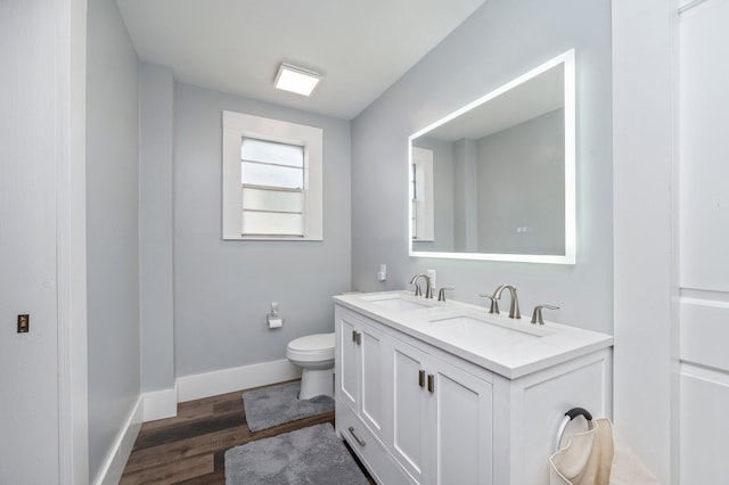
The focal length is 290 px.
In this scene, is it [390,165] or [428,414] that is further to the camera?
[390,165]

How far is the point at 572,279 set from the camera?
1.21 meters

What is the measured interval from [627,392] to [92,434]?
2141mm

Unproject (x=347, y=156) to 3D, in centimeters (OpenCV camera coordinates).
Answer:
(-17, -91, 305)

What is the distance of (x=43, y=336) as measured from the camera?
3.28 ft

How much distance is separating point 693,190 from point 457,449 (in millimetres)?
1146

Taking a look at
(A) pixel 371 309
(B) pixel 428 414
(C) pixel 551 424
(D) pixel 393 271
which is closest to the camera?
(C) pixel 551 424

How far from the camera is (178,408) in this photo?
2.24m

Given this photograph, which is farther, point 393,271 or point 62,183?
point 393,271

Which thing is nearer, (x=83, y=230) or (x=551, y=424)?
(x=551, y=424)

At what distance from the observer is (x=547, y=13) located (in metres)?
1.29

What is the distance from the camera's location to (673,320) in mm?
938

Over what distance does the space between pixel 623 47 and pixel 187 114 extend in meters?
2.76

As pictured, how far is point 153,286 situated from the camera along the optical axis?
210cm

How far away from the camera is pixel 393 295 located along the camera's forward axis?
2.04m

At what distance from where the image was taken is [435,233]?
1.98m

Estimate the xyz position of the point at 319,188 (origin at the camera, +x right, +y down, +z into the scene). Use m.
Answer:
(-0.45, -0.54, 2.88)

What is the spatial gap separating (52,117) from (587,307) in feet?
6.94

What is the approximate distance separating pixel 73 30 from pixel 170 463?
83.6 inches

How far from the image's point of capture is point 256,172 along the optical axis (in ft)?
8.84

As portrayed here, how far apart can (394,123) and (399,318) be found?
1.66 m

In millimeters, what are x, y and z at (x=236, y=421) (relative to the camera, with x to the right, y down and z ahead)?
(-907, 1270, 2041)

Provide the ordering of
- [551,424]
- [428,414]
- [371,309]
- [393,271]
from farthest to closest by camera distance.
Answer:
[393,271], [371,309], [428,414], [551,424]
